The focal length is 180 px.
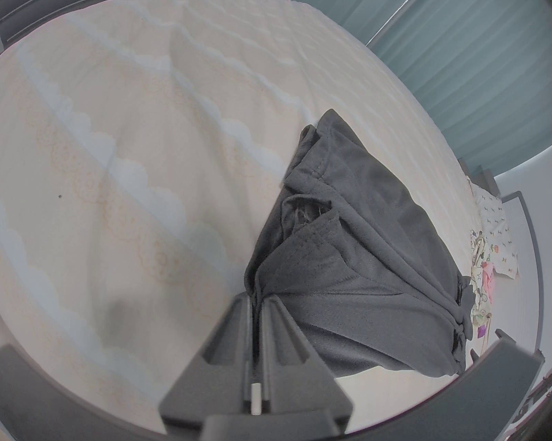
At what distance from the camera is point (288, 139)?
135mm

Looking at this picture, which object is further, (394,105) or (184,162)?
(394,105)

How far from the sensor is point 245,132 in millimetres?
117

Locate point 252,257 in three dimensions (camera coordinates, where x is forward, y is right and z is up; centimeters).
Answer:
(9.6, -1.3, -2.0)

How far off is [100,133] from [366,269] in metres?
0.211

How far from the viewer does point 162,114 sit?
3.45 inches

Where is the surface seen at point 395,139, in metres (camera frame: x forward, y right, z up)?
(0.260, 0.211, 0.134)

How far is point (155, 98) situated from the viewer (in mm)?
87

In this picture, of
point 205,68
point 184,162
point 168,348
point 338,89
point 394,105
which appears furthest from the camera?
point 394,105

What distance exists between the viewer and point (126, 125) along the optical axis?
0.246 feet

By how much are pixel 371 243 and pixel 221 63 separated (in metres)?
0.219

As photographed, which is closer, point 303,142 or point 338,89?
point 303,142

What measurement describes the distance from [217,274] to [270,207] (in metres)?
0.050

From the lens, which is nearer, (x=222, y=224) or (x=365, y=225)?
(x=222, y=224)

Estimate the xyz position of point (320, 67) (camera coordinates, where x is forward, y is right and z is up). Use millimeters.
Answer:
(224, 78, 244)

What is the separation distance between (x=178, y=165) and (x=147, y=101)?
57 millimetres

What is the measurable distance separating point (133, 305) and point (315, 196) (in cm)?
12.2

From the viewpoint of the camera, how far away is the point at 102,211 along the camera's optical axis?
0.207ft

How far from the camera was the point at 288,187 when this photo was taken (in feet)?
0.391

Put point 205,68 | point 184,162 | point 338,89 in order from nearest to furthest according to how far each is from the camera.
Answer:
point 184,162 < point 205,68 < point 338,89

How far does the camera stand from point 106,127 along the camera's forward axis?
0.068m

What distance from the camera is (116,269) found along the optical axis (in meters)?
0.062

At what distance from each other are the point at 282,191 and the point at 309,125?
7.8 cm
